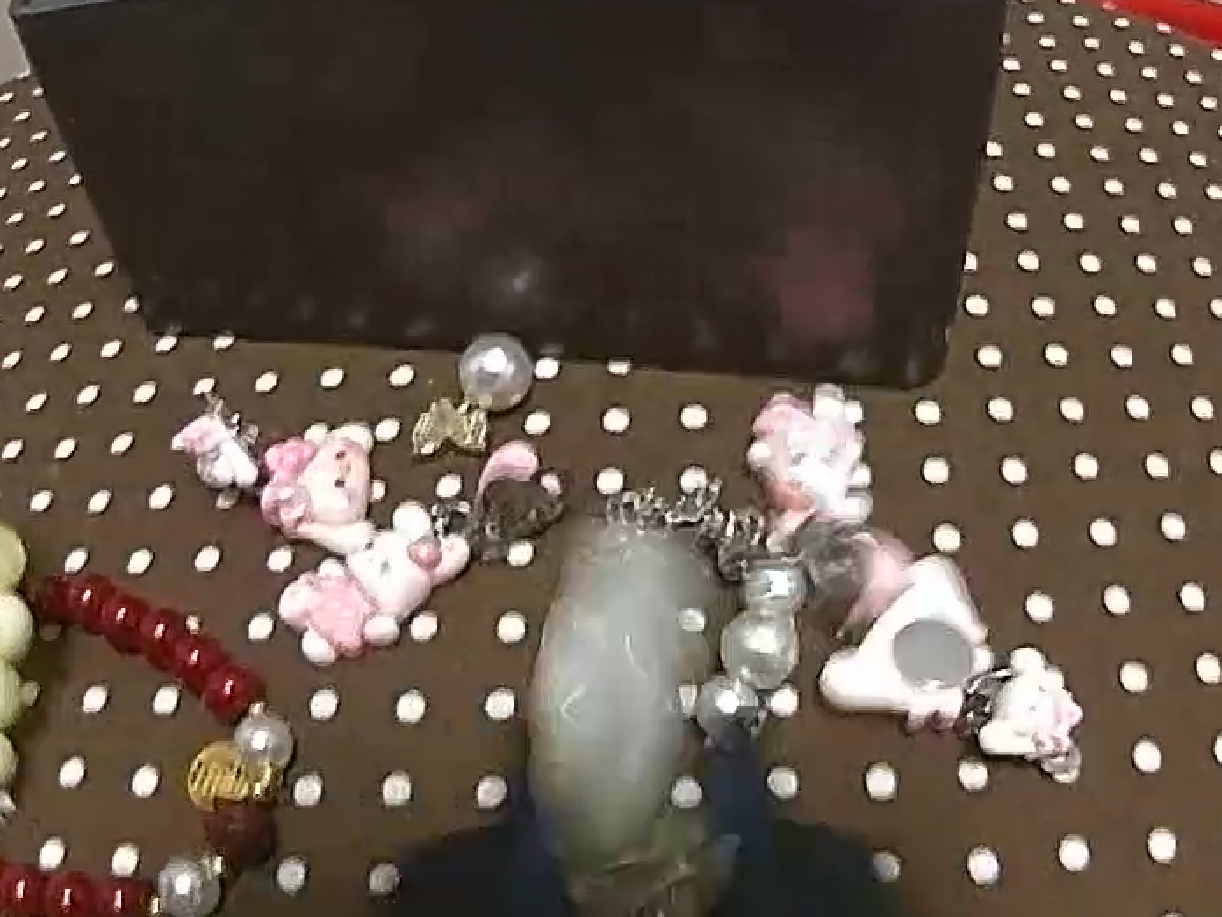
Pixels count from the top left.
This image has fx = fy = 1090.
Q: Next, the distance between the pearl charm at (495, 364) and the pink charm at (808, 450).
A: around 48 millimetres
Q: Is the pink charm at (808, 450) small enough across to fit a 30 millimetres opening? Write 1 for yes and 0 for no.
A: 1
Q: What distance is the pink charm at (808, 450) from the camera at?
A: around 153 millimetres
